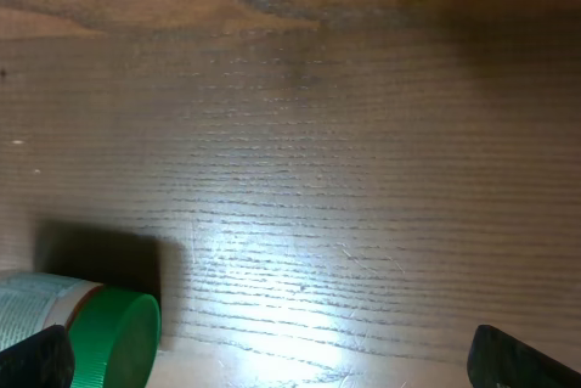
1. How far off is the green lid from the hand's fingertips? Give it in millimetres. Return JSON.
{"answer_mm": 114}
